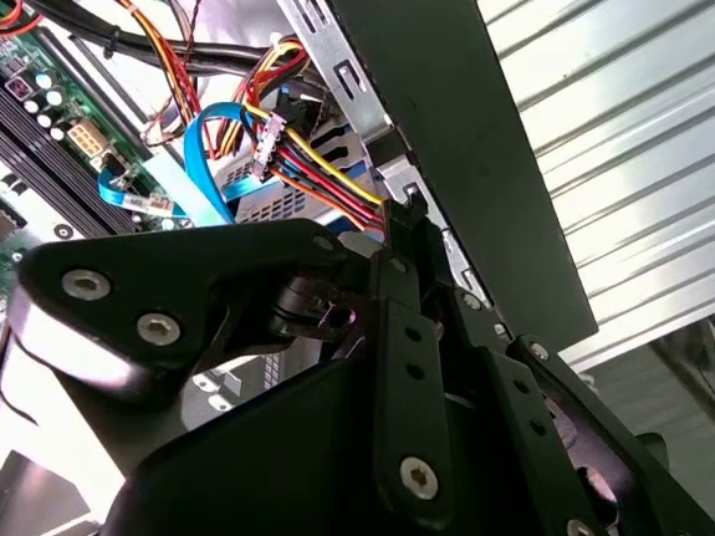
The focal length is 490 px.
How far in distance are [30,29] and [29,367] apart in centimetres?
25.7

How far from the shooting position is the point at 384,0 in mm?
132

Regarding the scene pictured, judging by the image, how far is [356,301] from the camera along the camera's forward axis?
11.4 centimetres

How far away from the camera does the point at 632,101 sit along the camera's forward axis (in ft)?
1.11

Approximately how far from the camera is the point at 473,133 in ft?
0.52

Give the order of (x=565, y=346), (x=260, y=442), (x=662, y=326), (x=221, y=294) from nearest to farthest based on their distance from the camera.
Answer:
(x=260, y=442) → (x=221, y=294) → (x=565, y=346) → (x=662, y=326)

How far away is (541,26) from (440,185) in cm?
20.5

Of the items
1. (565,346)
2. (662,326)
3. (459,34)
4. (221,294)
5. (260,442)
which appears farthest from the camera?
(662,326)

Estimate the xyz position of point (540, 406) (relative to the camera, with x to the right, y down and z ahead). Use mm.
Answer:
(34, 26, 91)

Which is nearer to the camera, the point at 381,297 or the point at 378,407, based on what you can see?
the point at 378,407

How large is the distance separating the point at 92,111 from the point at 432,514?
309mm

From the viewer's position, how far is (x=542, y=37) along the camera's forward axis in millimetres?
309

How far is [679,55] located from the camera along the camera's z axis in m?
0.32

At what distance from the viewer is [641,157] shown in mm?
365

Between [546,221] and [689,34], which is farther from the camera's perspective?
[689,34]

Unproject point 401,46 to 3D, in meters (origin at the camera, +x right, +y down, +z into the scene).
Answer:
(0.012, -0.063, 0.140)

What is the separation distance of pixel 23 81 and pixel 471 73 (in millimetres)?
255

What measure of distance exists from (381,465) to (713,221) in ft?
1.50

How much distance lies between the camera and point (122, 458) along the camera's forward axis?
0.212 feet

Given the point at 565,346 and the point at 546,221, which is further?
the point at 565,346

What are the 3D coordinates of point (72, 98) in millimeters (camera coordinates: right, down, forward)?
(-164, -98, 284)

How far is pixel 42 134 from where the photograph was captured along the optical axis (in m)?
0.29

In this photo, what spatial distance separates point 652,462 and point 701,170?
37.0 centimetres
